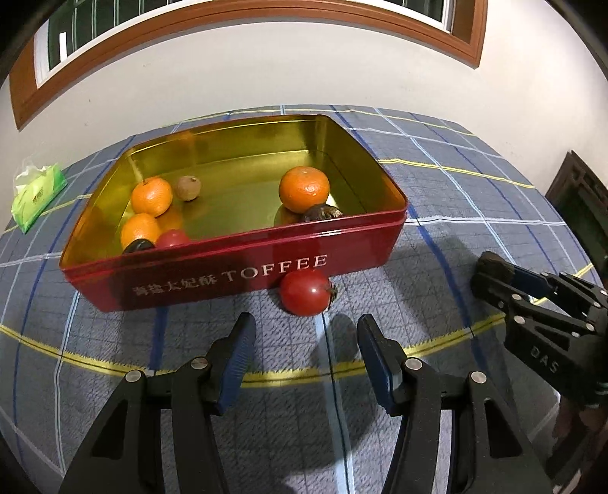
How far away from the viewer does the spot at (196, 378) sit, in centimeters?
Its depth is about 6.5cm.
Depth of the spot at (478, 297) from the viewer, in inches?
Maybe 5.6in.
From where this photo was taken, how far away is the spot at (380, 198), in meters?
The spot at (380, 198) sits about 0.164m away.
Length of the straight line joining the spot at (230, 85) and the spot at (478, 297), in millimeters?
The distance is about 625mm.
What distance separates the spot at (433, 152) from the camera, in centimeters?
Roughly 30.8cm.
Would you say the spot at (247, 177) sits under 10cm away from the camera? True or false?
False
